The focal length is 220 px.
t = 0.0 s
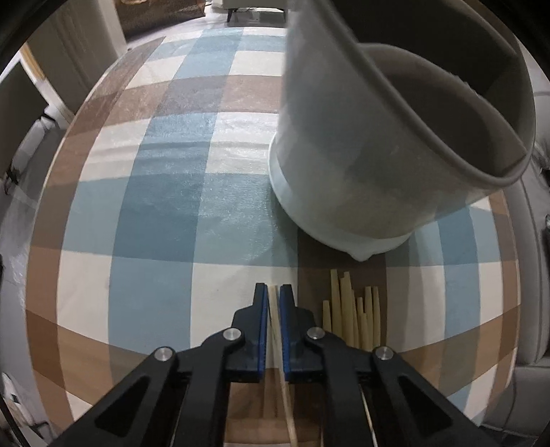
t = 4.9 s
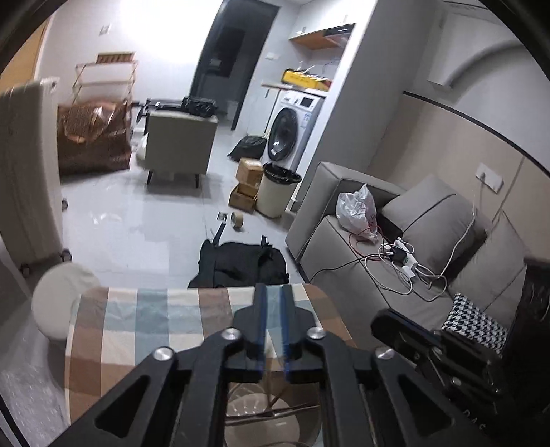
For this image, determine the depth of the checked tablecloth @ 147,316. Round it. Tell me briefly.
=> 33 cm, roughly.
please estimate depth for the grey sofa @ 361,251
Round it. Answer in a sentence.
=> It's about 76 cm away.
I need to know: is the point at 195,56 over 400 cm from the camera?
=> no
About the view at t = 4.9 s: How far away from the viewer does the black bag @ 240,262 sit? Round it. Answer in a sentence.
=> It's roughly 90 cm from the lens.
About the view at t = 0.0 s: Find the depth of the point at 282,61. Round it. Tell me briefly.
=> 21 cm from the camera.
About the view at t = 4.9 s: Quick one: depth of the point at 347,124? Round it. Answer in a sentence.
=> It's 132 cm away.
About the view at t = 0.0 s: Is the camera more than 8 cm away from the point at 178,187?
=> yes
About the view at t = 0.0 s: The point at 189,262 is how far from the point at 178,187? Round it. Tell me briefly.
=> Close to 6 cm.
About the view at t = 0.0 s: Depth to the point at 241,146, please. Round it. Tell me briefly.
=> Maybe 16 cm.
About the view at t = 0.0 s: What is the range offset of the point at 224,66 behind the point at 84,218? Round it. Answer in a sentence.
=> The point at 224,66 is farther by 7 cm.
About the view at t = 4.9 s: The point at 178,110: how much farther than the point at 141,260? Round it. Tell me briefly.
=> Around 38 cm deeper.
